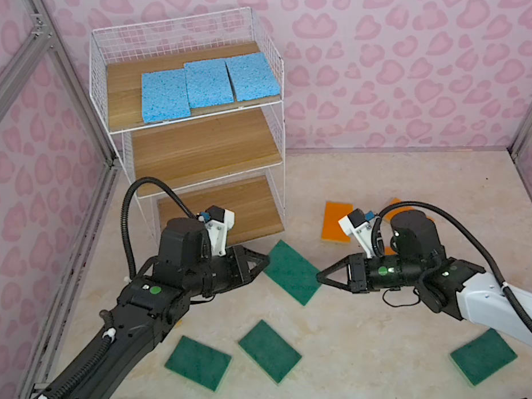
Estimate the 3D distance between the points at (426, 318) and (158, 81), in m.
0.719
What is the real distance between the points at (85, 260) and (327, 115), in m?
0.719
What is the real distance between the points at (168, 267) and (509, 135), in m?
1.050
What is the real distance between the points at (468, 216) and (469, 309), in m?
0.538
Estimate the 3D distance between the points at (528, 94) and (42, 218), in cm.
124.7
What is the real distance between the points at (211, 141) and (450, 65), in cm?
61.9
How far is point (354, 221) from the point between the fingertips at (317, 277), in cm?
12.4
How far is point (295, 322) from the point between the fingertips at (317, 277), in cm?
17.2
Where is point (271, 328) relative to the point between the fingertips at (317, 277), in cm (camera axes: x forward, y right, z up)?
10.4, -9.0, -12.9
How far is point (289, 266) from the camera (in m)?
0.795
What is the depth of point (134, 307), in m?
0.562
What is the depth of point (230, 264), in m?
0.712
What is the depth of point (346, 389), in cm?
82.9
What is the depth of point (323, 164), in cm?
120.8
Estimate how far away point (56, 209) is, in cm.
103.7
